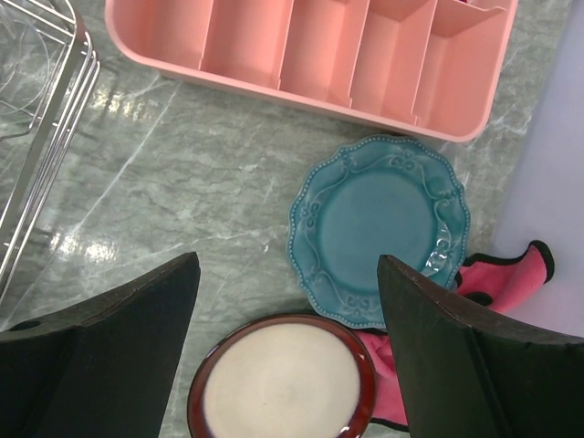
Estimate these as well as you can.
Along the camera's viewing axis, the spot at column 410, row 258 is 40.0 centimeters out.
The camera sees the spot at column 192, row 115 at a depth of 33.7 centimeters.
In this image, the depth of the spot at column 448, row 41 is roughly 37.0 centimeters.
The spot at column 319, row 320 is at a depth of 37.1 centimeters.
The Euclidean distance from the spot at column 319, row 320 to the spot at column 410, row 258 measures 12.3 centimeters.
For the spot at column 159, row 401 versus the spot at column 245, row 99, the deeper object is the spot at column 245, row 99.
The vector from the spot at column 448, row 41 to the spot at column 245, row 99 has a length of 22.0 centimeters.
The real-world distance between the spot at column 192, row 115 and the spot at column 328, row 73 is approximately 13.8 centimeters.
